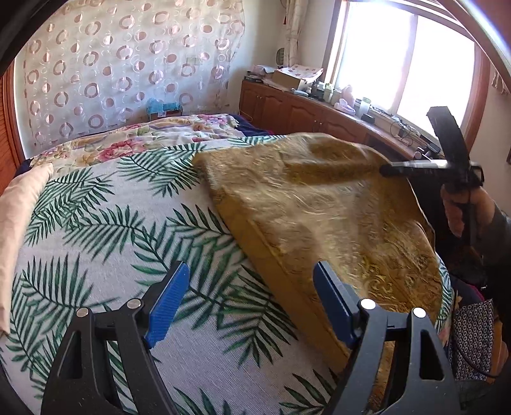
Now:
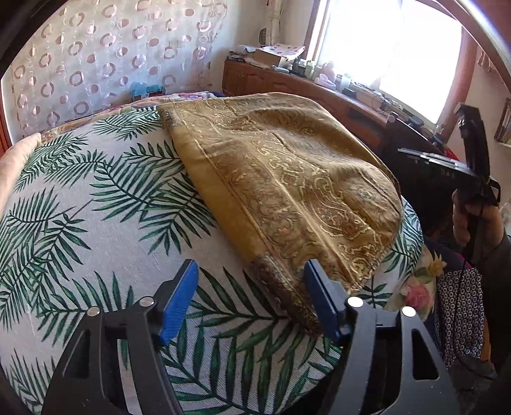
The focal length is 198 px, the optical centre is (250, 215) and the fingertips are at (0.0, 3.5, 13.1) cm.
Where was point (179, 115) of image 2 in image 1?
[219, 174]
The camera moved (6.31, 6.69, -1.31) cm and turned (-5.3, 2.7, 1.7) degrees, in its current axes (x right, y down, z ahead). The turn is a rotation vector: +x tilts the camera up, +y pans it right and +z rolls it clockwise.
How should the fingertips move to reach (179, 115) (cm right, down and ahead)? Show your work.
Same point in image 1: (219, 174)
Lens distortion: too large to triangulate
Depth: about 24.3 cm
Right of the camera: about -10.1 cm
Down from the camera: about -14.2 cm
From the fingertips = (right, down, depth) - fingertips = (-10.1, -14.2, 24.3) - (0.0, 3.5, 13.1) = (-10.1, -17.7, 11.2) cm
Is that point where the fingertips would close? no
